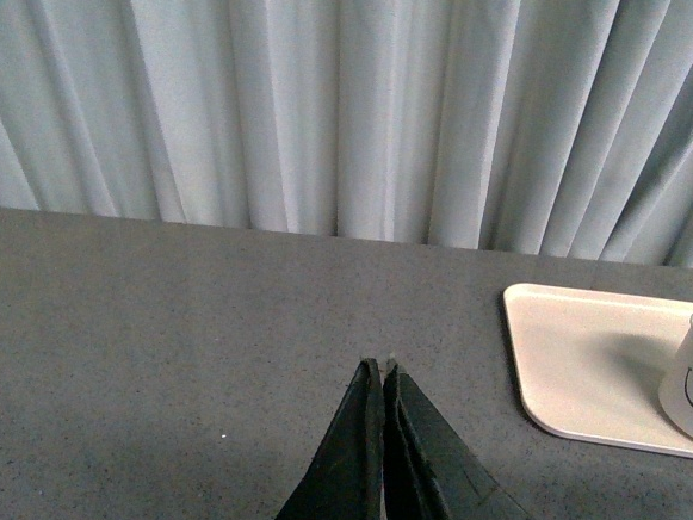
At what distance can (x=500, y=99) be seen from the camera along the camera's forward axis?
556 millimetres

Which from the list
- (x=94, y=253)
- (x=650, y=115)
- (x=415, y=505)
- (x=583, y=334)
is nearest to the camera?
(x=415, y=505)

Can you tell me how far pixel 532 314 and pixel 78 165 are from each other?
2.134 ft

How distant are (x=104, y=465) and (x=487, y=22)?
0.551 m

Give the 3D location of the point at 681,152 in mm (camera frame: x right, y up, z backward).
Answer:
(396, 127, -571)

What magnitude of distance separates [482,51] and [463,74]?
32 mm

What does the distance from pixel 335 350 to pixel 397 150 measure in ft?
0.957

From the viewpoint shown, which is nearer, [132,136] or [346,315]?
[346,315]

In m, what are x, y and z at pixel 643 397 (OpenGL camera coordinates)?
(0.269, -0.125, -0.431)

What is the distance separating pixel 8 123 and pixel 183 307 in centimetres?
40.4

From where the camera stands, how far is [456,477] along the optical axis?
0.215ft

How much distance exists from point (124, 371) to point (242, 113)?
353 millimetres

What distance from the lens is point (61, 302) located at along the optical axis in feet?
1.749

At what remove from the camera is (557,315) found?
0.540 metres

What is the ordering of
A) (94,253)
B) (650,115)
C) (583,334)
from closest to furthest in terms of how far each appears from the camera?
(583,334) → (650,115) → (94,253)

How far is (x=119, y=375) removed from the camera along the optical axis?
1.418ft

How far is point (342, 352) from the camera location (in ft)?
1.552

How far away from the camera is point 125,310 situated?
523 millimetres

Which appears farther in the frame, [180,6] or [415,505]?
[180,6]

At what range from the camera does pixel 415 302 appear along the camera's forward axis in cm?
55.7

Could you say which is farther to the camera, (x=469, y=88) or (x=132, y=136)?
(x=132, y=136)

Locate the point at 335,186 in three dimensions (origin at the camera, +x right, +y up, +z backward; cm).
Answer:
(-1.6, 10.4, -68.2)

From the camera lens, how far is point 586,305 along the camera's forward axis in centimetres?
55.9
